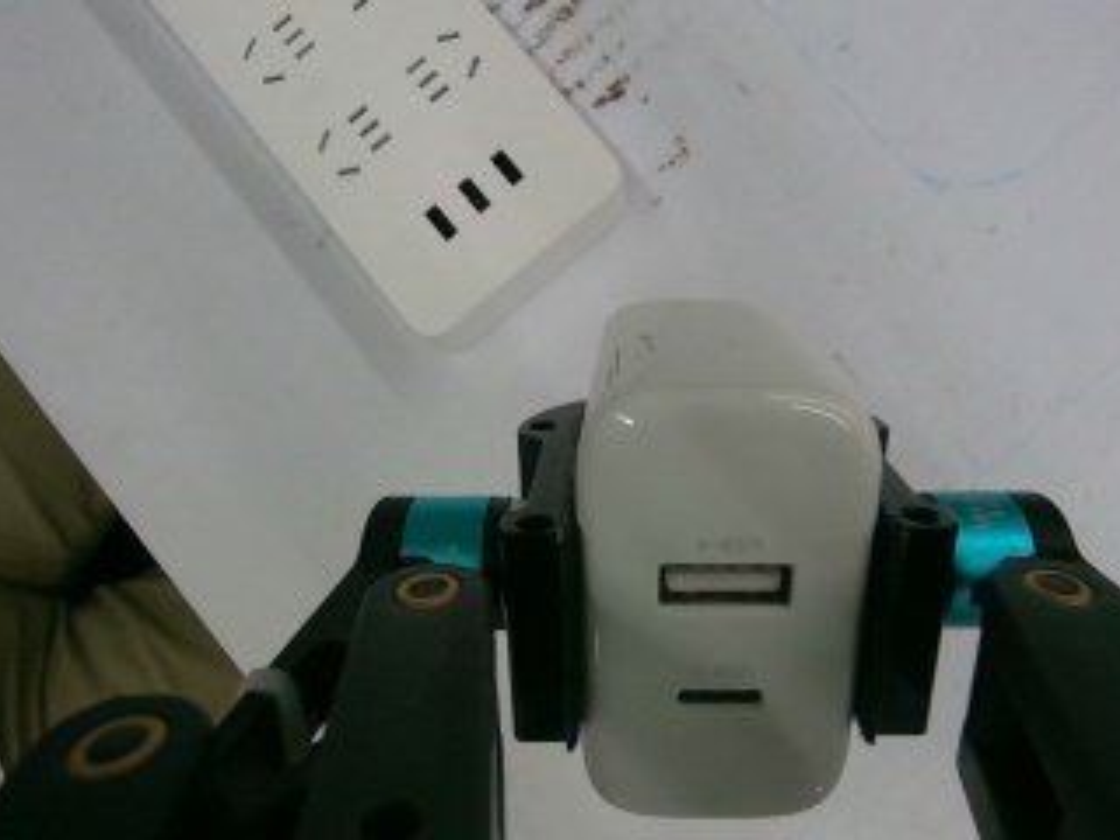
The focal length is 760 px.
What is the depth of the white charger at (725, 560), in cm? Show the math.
Actual span ≈ 2.9 cm
Edge pixels: (582, 560), (869, 560)
Span in the image = 869 - 582 = 287 px
Depth = focal length * actual span / span in the image = 760 * 2.9 / 287 = 7.7 cm
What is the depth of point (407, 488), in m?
0.272
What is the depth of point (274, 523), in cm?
27.5
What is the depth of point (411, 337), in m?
0.275
